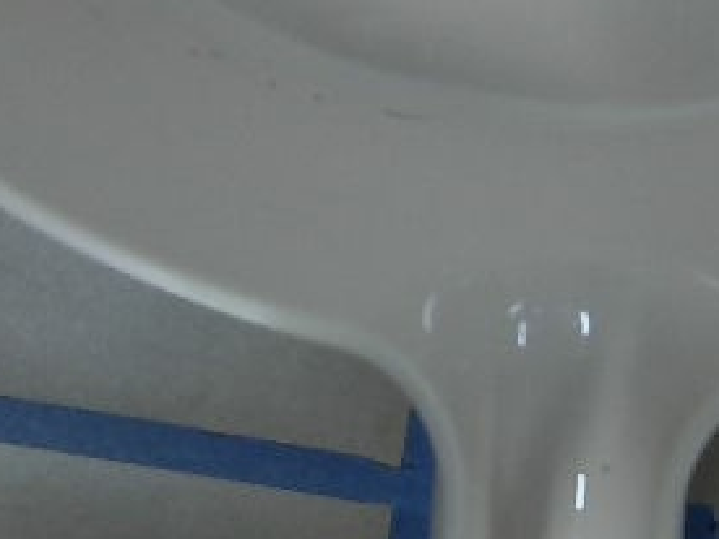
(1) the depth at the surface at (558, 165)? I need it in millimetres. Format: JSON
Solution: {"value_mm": 170}
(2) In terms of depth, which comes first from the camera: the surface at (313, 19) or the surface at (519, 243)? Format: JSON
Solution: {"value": "surface at (519, 243)"}
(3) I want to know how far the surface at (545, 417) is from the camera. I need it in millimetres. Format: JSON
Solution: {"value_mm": 137}
